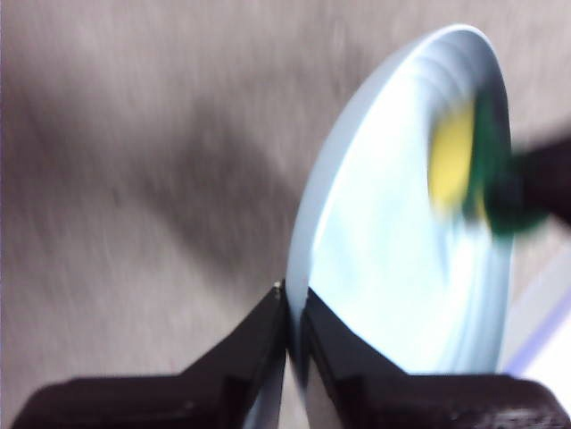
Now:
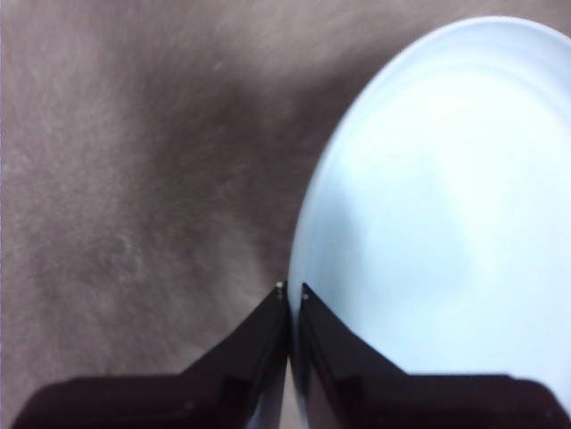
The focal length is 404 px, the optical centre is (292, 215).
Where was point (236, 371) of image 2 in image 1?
on the gripper
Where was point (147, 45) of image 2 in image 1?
out of view
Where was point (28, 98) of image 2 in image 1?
out of view
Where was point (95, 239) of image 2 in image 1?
out of view
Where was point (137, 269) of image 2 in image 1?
out of view
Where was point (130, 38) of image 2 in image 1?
out of view
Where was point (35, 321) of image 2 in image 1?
out of view
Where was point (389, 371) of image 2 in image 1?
on the gripper
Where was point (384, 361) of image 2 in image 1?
on the gripper
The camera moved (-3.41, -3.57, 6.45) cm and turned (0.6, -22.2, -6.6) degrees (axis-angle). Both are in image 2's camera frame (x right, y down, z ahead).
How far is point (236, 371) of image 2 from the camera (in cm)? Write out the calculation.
In image 1: it moves with the camera, so can't triangulate
Depth ~ 7.9 cm
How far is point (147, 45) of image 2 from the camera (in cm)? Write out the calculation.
In image 1: out of view, so can't triangulate
Depth ~ 21.4 cm
